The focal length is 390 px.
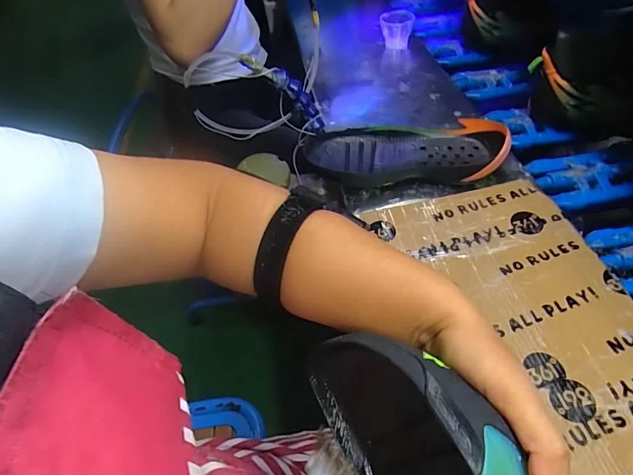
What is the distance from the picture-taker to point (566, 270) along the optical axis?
38.9 centimetres

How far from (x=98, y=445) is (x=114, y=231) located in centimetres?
11.8

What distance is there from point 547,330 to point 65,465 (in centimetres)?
36.7

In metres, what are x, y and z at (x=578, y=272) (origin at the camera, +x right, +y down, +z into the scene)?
(0.267, 0.035, 0.385)

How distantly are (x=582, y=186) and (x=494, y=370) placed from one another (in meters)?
0.440

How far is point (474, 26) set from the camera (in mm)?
769

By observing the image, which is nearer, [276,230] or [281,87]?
[276,230]

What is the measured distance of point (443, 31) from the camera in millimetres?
891

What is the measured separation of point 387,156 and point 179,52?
0.354m

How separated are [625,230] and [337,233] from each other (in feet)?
1.363

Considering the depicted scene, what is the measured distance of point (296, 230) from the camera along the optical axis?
0.853ft

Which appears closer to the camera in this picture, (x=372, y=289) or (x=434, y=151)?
(x=372, y=289)

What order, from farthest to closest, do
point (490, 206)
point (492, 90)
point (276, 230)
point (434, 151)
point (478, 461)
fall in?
point (492, 90), point (434, 151), point (490, 206), point (276, 230), point (478, 461)

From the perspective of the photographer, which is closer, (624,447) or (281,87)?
(624,447)

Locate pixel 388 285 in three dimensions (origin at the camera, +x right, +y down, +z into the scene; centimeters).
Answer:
(4.5, 2.9, 24.1)

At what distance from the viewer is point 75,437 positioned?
0.467ft

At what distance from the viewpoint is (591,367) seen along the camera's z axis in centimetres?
32.4

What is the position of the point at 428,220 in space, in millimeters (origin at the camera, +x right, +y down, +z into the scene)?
(133, -20, 454)

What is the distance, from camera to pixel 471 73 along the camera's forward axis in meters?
0.737

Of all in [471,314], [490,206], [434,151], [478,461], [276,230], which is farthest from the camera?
[434,151]

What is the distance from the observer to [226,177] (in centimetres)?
28.4

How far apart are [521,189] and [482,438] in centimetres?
37.0

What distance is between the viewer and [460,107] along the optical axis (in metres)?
0.620
